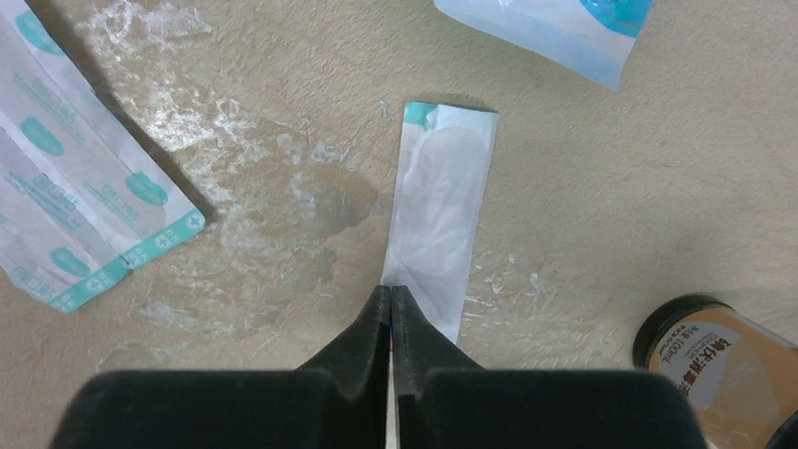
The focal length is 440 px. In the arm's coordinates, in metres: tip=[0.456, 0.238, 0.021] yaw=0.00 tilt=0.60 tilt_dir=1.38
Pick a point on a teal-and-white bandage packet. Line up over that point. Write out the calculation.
Teal-and-white bandage packet: pixel (74, 208)
Going straight down, the gripper lands at: (388, 286)
Gap right in the picture ≈ -0.094 m
Gap up in the picture ≈ 0.032 m
Picture right, in the arm's axes = (cos(yaw), sin(yaw)) = (cos(0.00), sin(0.00)) = (1.000, 0.000)
Picture up, in the arm's axes = (-sin(yaw), cos(yaw)) = (0.000, 1.000)
Move = gap right × picture right + gap up × picture up = -0.094 × (1.000, 0.000) + 0.032 × (0.000, 1.000) = (-0.094, 0.032) m
Target = tip + move = (0.456, 0.238) + (-0.094, 0.032) = (0.362, 0.270) m
Distance to move = √((-0.094)² + 0.032²) = 0.099 m
Lined up before the move (within 0.02 m)? 0.099 ≥ 0.02, so no
